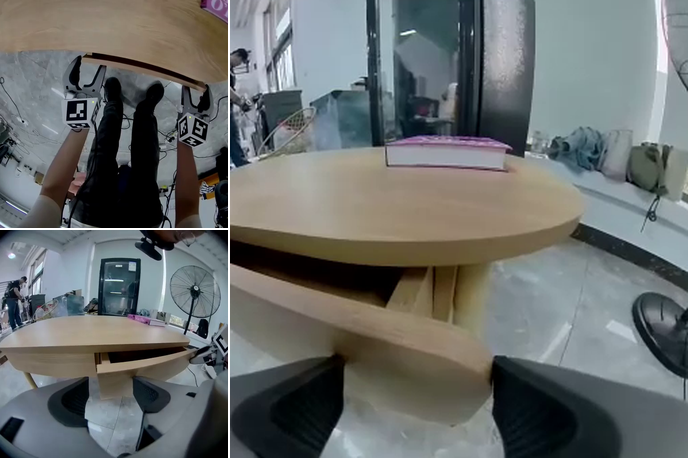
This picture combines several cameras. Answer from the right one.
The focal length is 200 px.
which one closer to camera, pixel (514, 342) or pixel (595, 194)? pixel (514, 342)
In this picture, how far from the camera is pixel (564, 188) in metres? 0.226m
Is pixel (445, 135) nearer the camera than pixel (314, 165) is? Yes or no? no
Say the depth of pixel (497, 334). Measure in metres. 0.560m
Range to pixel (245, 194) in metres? 0.165m
